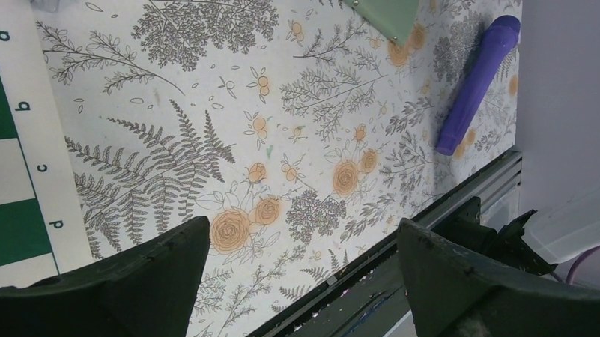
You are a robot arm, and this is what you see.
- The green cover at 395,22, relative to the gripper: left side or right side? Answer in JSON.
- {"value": "right"}
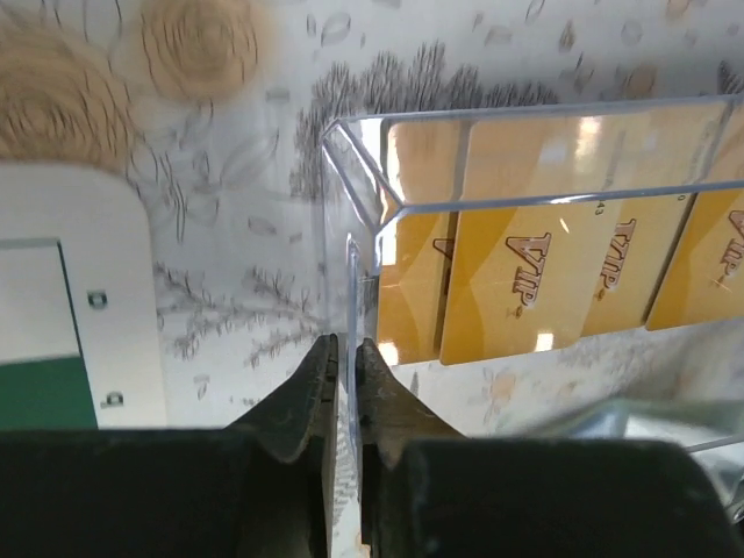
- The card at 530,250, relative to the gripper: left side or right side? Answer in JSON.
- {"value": "right"}
